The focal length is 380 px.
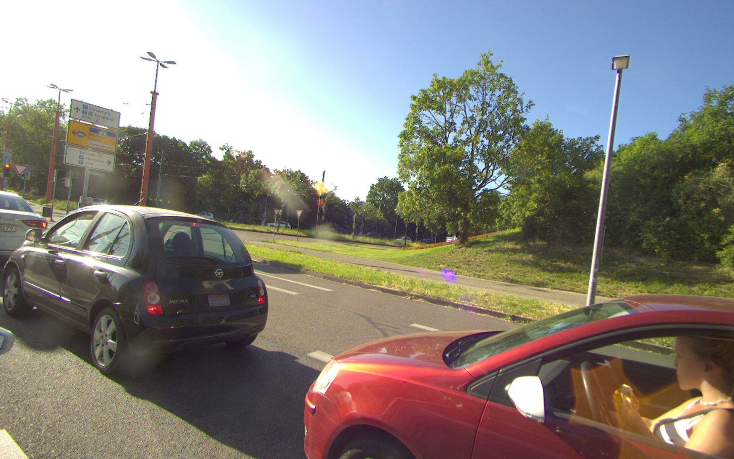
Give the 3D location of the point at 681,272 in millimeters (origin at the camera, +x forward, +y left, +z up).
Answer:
(15602, -12939, -1309)

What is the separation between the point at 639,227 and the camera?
59.1ft

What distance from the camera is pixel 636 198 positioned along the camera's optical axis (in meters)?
18.9

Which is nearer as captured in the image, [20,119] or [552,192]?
[552,192]

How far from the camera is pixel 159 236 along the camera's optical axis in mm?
3676

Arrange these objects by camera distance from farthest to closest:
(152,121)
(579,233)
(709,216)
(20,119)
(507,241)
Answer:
1. (20,119)
2. (152,121)
3. (507,241)
4. (579,233)
5. (709,216)

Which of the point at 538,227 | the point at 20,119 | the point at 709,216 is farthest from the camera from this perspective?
the point at 20,119

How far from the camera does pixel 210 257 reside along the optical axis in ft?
12.7

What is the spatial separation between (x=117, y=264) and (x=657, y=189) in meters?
21.5

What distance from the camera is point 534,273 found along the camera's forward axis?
1743 centimetres

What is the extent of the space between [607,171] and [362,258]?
1708cm

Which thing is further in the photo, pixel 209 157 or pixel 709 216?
pixel 209 157

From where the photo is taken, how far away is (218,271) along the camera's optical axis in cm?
389

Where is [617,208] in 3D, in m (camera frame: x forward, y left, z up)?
(18.90, -12.48, 1.49)

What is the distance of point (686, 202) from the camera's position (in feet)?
56.1

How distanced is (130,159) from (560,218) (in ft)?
219

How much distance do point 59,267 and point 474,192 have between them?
61.8 feet

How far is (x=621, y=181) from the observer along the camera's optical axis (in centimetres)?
1885

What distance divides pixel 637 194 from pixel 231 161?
6913 cm

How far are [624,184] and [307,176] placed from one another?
6440 centimetres

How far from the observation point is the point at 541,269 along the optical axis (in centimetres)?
1776

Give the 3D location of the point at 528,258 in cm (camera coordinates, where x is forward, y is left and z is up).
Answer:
(1935, -822, -93)

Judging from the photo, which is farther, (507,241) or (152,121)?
(152,121)
